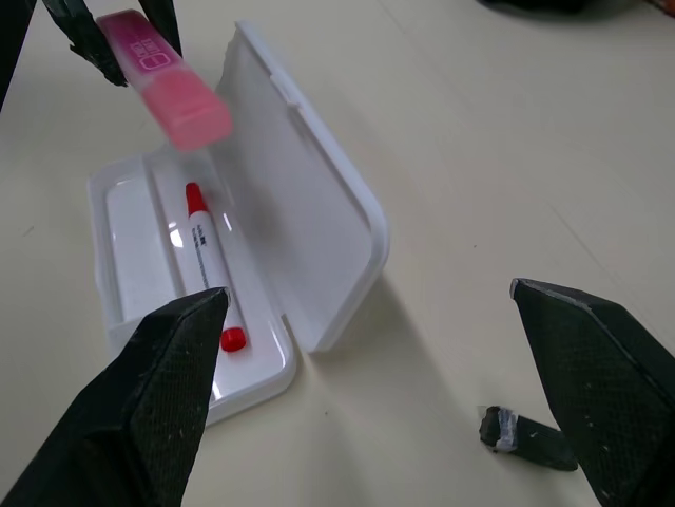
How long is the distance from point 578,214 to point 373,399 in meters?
0.193

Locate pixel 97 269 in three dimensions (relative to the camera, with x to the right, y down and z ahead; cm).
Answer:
(-14.0, 1.0, 24.6)

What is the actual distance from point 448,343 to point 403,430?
2.07 inches

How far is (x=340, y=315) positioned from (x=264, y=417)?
0.064 metres

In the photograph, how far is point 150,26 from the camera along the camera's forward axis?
196 mm

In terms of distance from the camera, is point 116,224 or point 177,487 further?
point 116,224

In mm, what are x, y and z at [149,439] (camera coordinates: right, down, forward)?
(-27, 27, 60)

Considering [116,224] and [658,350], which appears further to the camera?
[116,224]

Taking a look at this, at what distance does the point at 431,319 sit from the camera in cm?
23.3

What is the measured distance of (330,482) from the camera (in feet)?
0.596

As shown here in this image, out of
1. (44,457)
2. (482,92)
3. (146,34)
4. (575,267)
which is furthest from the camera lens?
(482,92)

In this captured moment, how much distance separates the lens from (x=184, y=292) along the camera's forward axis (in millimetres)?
231

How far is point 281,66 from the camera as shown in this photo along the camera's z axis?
20.6 cm

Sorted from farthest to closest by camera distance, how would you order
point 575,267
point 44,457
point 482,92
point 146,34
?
point 482,92
point 575,267
point 146,34
point 44,457

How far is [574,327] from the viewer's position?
0.255 feet

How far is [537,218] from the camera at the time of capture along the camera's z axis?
280mm

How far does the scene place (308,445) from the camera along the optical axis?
19.1cm

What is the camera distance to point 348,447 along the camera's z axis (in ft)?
0.630

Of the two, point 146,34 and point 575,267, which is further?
point 575,267

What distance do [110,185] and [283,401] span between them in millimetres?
198

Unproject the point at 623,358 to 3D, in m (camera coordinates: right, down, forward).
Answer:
(0.045, 0.017, 0.065)

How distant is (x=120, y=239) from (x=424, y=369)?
0.642 feet

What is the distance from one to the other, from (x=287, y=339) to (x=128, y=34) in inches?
6.44
